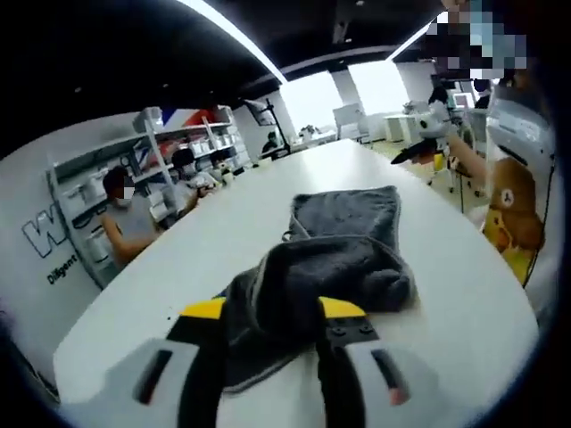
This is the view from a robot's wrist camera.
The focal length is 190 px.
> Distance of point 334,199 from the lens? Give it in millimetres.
About 525 millimetres
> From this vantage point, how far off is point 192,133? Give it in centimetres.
About 328.1 centimetres
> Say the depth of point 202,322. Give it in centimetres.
About 7.9 centimetres
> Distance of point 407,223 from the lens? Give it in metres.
About 0.312 metres
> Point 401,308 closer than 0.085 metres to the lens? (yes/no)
No
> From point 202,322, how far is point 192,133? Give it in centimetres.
About 404.9 centimetres
